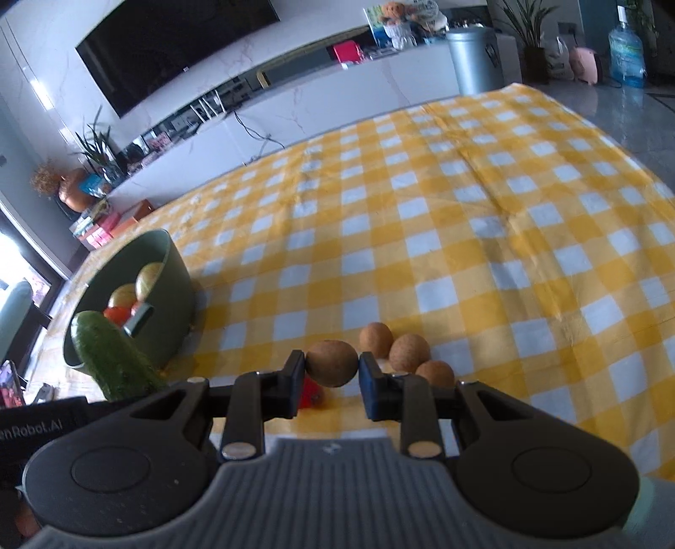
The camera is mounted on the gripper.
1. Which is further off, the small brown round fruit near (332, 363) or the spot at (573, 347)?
The spot at (573, 347) is more distant.
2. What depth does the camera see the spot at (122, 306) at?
I'd say 31.5 centimeters.
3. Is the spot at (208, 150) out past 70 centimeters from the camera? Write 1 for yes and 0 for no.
1
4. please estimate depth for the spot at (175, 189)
I'd say 183.8 centimeters.
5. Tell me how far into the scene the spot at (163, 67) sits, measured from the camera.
The depth is 135.4 centimeters.
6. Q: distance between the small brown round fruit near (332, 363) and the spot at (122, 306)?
Around 30.9 centimeters.
